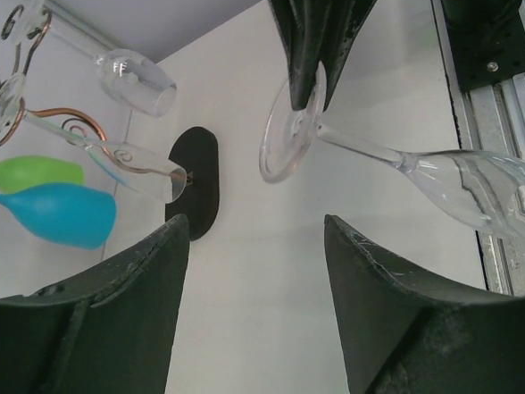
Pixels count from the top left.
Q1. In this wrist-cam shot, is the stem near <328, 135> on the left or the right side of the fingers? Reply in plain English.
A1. With the gripper as reference, the stem near <328, 135> sits to the right.

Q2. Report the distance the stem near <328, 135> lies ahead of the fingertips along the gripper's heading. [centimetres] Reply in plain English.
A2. The along-axis distance from the fingertips to the stem near <328, 135> works out to 6.0 centimetres.

